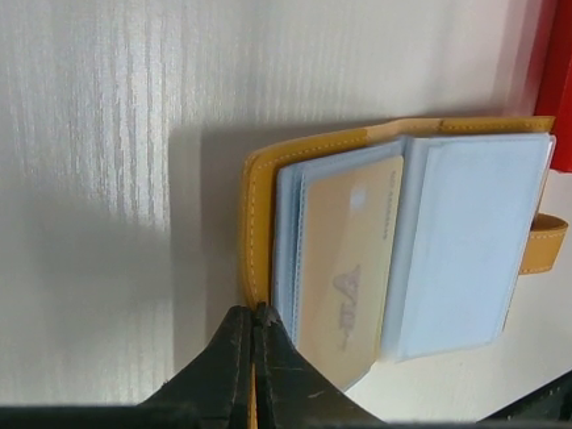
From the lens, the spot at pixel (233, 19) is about 13.6 centimeters away.
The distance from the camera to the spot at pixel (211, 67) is 13.6 centimeters.
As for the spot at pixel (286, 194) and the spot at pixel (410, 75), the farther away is the spot at pixel (410, 75).
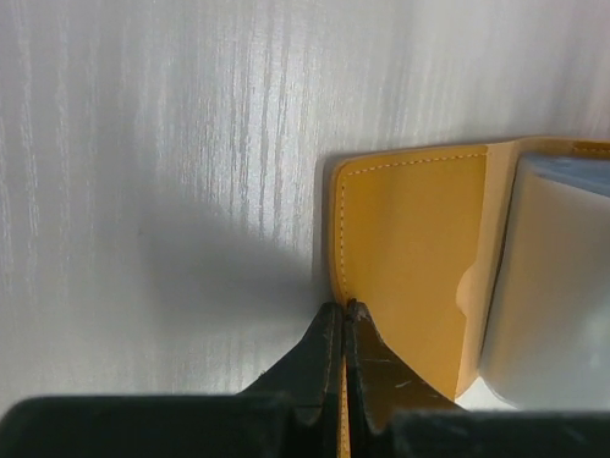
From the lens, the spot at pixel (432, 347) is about 17.1 centimeters away.
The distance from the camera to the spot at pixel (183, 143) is 11.2 centimeters.
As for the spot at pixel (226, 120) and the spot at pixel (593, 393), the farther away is the spot at pixel (593, 393).
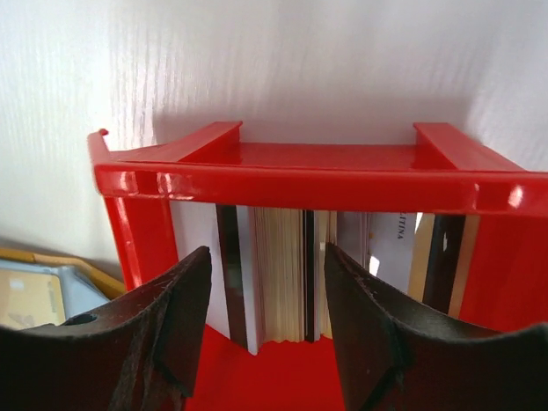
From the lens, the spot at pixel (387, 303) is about 8.6 centimeters away.
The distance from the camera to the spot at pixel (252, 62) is 15.5 centimeters.
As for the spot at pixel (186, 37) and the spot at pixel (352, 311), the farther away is the spot at pixel (186, 37).
